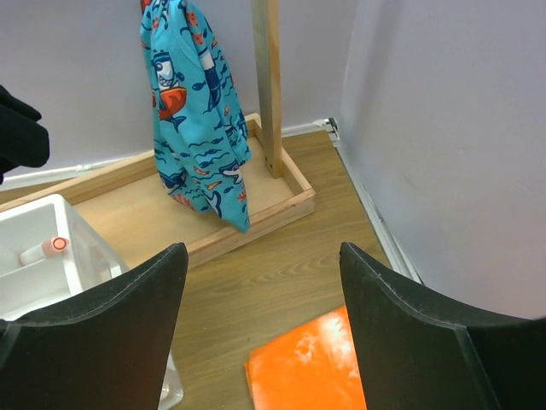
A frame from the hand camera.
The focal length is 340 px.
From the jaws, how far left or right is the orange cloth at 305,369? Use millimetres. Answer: 46 millimetres to the right
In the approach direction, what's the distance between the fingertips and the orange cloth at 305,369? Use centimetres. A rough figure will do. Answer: 4 centimetres
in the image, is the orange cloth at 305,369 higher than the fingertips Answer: no
